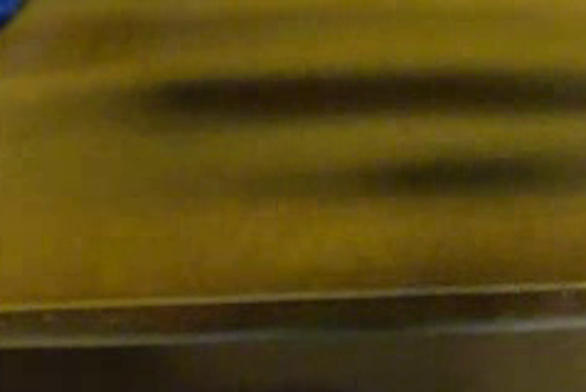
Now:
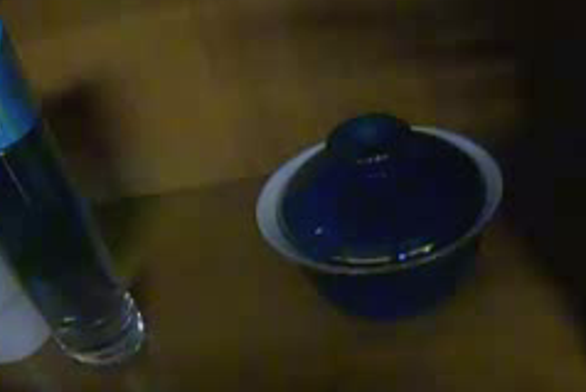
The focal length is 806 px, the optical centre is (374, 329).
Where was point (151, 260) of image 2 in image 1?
out of view
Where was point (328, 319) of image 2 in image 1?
out of view
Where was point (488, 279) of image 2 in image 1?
out of view
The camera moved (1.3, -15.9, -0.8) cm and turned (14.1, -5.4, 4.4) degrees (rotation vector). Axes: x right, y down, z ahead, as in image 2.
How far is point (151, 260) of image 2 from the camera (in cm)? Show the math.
Same point in image 1: out of view, so can't triangulate
Depth: about 31.2 cm
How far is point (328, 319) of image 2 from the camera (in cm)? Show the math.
Same point in image 1: out of view, so can't triangulate
Depth: about 27.2 cm
